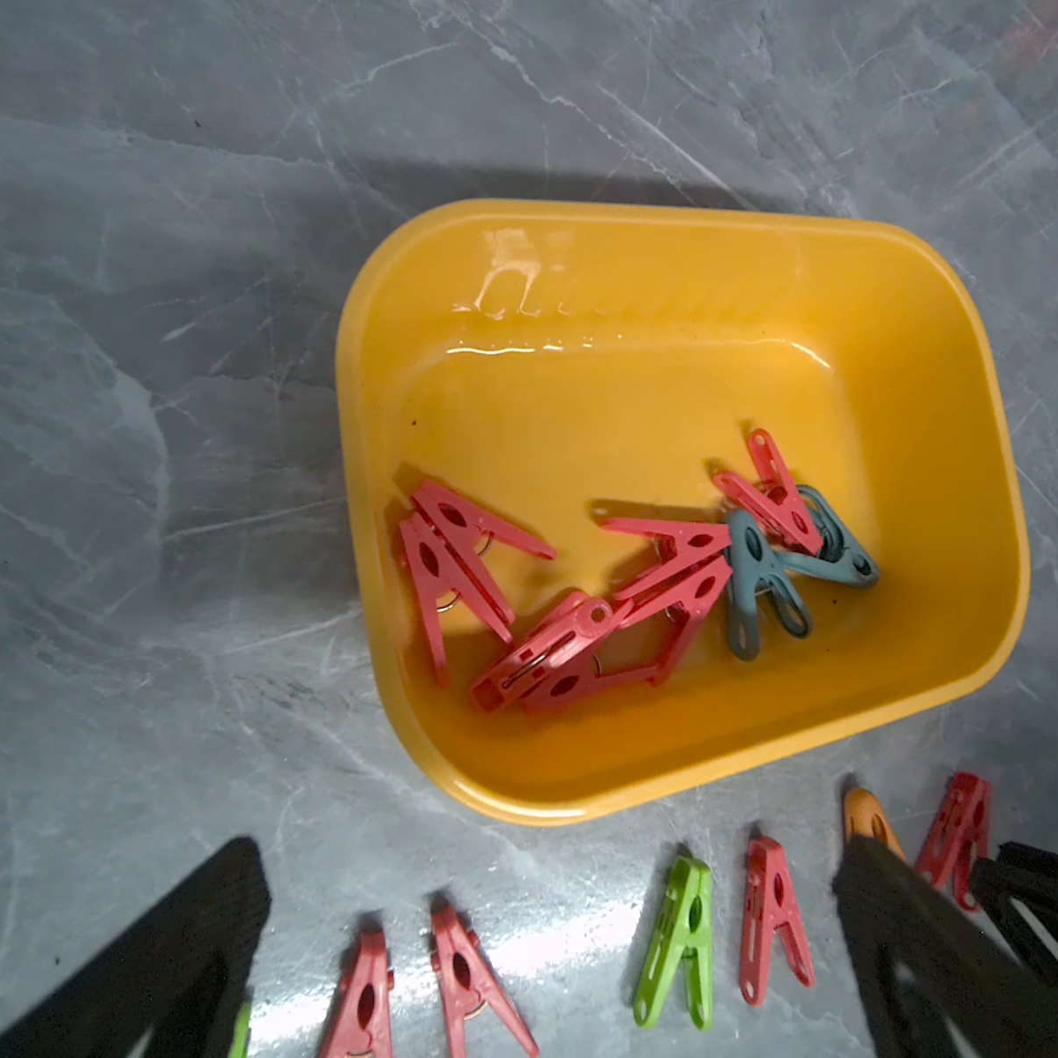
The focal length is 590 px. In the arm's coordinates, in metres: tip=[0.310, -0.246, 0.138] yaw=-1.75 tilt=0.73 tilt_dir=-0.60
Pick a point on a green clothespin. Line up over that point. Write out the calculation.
Green clothespin: at (681, 942)
Spot straight below the gripper: (483, 787)
Gap right in the picture ≈ 0.090 m
Gap up in the picture ≈ -0.068 m
Picture right, in the arm's axes = (cos(yaw), sin(yaw)) = (cos(-1.75), sin(-1.75)) = (-0.178, -0.984)
Picture up, in the arm's axes = (-sin(yaw), cos(yaw)) = (0.984, -0.178)
Move = gap right · picture right + gap up · picture up = 0.090 · (-0.178, -0.984) + (-0.068) · (0.984, -0.178) = (-0.083, -0.076) m
New position = tip + move = (0.310, -0.246) + (-0.083, -0.076) = (0.227, -0.322) m
Length of the move = √((-0.083)² + (-0.076)²) = 0.113 m
Already lined up (within 0.02 m)? 0.113 ≥ 0.02, so no
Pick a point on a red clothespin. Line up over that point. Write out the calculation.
Red clothespin: at (470, 986)
Spot straight below the gripper: (483, 787)
Gap right in the picture ≈ 0.011 m, ignoring height (the point only appears left of the landing spot because of the viewpoint)
Gap up in the picture ≈ -0.070 m
Picture right, in the arm's axes = (cos(yaw), sin(yaw)) = (cos(-1.75), sin(-1.75)) = (-0.178, -0.984)
Picture up, in the arm's axes = (-sin(yaw), cos(yaw)) = (0.984, -0.178)
Move = gap right · picture right + gap up · picture up = 0.011 · (-0.178, -0.984) + (-0.070) · (0.984, -0.178) = (-0.071, 0.002) m
New position = tip + move = (0.310, -0.246) + (-0.071, 0.002) = (0.239, -0.244) m
Length of the move = √((-0.071)² + 0.002²) = 0.071 m
Already lined up (within 0.02 m)? 0.071 ≥ 0.02, so no
